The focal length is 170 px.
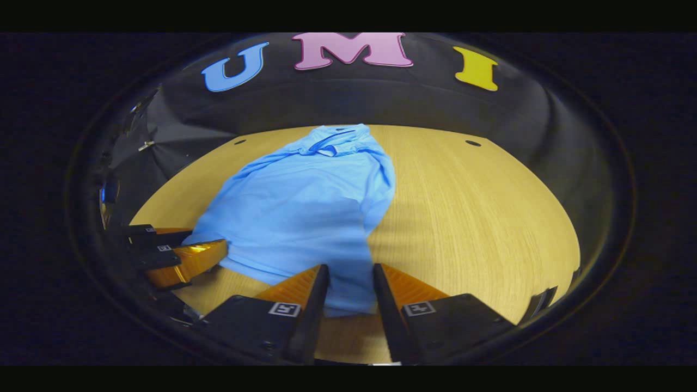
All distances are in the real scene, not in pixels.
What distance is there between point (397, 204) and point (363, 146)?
208mm

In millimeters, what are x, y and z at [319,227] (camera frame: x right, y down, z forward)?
(-36, 25, 199)

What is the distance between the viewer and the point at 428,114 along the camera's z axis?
1.525 ft

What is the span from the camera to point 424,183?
0.26m

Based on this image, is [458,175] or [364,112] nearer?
[458,175]

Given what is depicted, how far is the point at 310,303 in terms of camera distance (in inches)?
3.25

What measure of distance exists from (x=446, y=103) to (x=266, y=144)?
2.253ft

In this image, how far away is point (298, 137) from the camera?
48.3cm

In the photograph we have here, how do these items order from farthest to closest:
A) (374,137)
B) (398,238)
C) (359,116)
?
(359,116) → (374,137) → (398,238)

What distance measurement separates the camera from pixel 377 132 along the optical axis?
0.47 m

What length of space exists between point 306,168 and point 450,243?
0.29 metres

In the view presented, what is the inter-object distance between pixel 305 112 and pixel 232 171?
1.344ft

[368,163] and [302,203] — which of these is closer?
[302,203]

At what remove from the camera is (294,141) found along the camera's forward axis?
16.34 inches

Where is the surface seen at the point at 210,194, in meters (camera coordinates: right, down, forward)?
(-0.330, -0.039, 0.278)

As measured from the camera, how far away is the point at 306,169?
30.6 centimetres

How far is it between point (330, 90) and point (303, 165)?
0.40 metres

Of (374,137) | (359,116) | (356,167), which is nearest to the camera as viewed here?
(356,167)

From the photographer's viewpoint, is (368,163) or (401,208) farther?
(368,163)

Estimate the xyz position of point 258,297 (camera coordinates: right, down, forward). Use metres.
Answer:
(-0.060, 0.067, 0.080)

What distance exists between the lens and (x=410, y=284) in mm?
104

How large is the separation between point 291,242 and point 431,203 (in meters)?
0.20

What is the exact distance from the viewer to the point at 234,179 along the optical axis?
293mm
